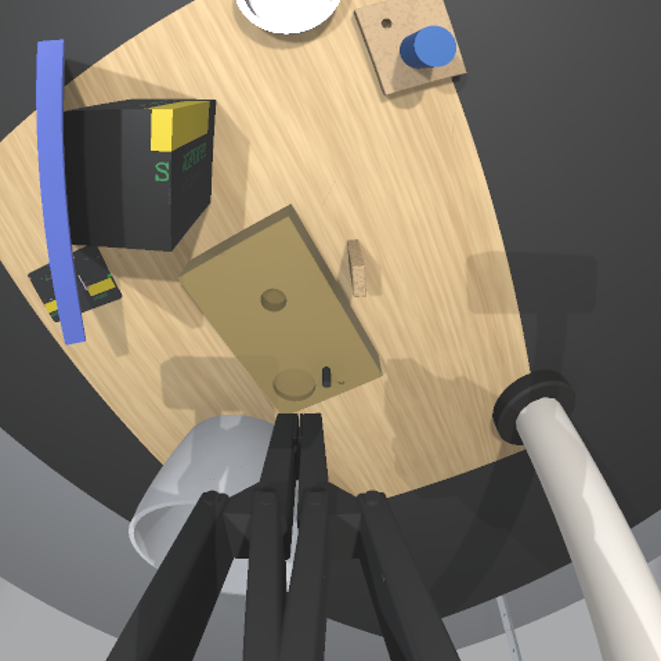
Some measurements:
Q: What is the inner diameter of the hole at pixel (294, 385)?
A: ~1.4 inches.
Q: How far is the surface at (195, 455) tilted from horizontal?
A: ~77°.
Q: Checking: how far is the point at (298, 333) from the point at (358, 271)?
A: ~3.0 inches.
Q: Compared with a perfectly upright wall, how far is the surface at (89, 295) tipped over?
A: ~90°.
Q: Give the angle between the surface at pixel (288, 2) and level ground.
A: ~0°.
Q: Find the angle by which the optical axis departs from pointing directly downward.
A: ~32°.
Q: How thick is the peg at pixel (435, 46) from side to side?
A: ~1.0 inches.
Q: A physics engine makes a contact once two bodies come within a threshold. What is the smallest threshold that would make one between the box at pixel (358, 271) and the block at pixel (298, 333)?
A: ~0.6 inches.
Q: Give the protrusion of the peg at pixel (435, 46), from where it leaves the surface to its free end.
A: ~1.8 inches.
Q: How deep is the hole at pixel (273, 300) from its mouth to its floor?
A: ~0.5 inches.
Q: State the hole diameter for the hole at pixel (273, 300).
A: ~0.8 inches.
